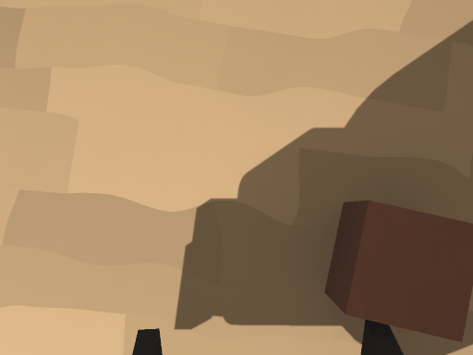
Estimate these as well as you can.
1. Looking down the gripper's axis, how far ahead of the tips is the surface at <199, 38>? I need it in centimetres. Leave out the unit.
7.0
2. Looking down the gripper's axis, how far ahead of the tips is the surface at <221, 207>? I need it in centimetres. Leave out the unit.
4.0
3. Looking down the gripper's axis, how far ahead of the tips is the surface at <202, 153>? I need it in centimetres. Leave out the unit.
5.0
